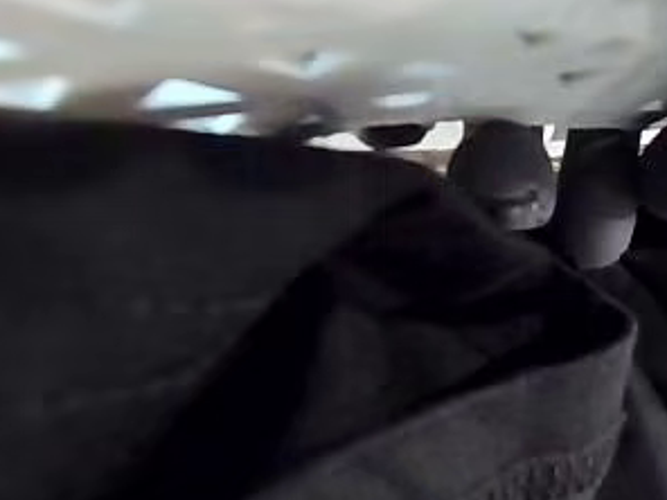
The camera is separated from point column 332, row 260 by 8 centimeters.
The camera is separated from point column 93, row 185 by 7 centimeters.
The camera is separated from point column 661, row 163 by 10 centimeters.
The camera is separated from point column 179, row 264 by 7 centimeters.
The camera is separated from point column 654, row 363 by 15 centimeters.
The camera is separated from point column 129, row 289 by 7 centimeters.
